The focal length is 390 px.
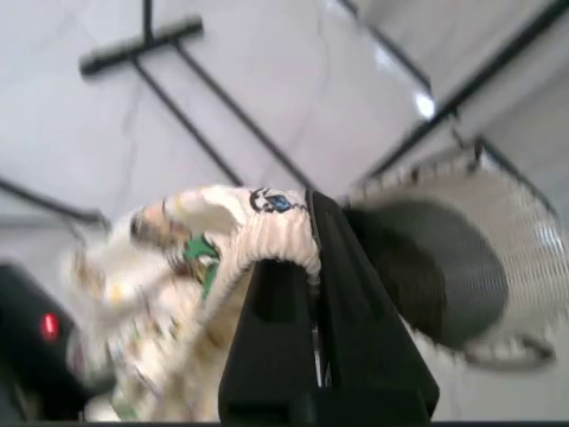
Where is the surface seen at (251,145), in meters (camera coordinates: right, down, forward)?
(-0.093, -0.194, 1.094)

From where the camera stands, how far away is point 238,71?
1188 mm

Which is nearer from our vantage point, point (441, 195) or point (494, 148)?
point (441, 195)

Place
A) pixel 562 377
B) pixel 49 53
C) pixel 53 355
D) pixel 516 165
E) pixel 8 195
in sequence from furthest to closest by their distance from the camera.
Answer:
pixel 516 165 → pixel 562 377 → pixel 49 53 → pixel 8 195 → pixel 53 355

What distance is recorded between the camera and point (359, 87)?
133.7 centimetres

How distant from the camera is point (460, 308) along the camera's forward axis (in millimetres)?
884

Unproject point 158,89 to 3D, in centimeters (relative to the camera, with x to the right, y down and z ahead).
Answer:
(-35.3, -34.7, 105.9)

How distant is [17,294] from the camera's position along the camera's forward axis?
0.54m

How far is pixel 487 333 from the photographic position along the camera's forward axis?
28.58 inches

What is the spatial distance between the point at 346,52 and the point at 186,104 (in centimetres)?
64.4

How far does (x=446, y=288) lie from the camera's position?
3.099ft

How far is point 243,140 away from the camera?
1.09m

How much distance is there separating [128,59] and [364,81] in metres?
0.78

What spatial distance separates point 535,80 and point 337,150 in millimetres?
594

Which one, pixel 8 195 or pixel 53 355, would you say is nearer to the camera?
pixel 53 355

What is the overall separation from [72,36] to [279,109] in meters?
0.61

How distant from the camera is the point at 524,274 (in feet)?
2.59

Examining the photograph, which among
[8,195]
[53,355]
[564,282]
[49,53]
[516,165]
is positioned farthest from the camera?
[516,165]

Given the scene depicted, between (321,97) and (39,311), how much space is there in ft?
3.30

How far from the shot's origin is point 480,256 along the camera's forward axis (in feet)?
2.81

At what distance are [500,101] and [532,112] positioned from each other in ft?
0.38

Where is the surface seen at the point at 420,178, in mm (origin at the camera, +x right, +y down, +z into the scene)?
(223, -58, 640)
